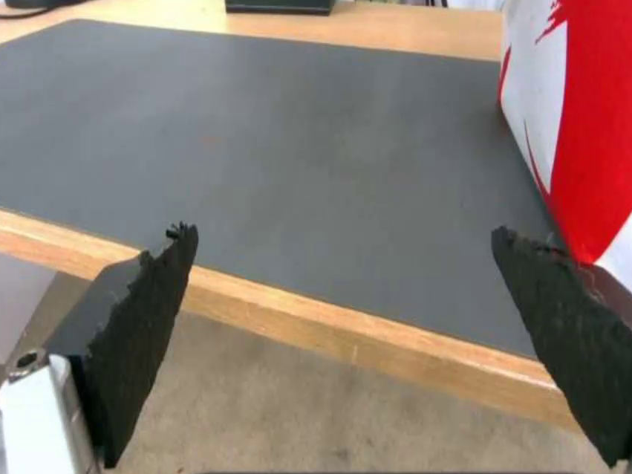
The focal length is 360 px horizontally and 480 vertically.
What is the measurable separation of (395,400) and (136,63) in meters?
0.888

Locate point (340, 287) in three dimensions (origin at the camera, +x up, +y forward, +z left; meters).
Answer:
(-0.025, 0.240, -0.016)

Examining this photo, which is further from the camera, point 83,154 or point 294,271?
point 83,154

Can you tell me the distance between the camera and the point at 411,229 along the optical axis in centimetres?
27.6

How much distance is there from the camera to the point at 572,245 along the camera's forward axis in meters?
0.223

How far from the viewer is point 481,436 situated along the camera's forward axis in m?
0.973

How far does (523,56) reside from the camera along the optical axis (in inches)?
11.64

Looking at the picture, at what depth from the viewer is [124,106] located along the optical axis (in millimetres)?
408

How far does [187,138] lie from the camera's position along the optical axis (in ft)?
1.160

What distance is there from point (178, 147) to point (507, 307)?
0.969ft

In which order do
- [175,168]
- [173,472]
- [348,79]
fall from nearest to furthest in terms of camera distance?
[175,168] → [348,79] → [173,472]

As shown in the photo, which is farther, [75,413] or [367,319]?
[367,319]

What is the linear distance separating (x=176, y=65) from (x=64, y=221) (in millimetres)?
269

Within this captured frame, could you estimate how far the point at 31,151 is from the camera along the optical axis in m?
0.350

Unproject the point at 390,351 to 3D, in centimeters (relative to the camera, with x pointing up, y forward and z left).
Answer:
(-5.2, 21.9, -4.5)

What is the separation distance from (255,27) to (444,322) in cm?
55.2

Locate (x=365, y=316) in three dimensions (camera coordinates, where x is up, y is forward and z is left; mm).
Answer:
(-37, 226, -31)

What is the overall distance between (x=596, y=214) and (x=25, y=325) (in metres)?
1.600

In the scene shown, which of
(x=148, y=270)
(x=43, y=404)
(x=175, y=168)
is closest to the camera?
(x=43, y=404)

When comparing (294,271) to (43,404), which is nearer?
(43,404)

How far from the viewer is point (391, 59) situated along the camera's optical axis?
1.609 feet

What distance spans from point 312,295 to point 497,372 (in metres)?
0.114

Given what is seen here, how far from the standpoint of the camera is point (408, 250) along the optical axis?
262mm
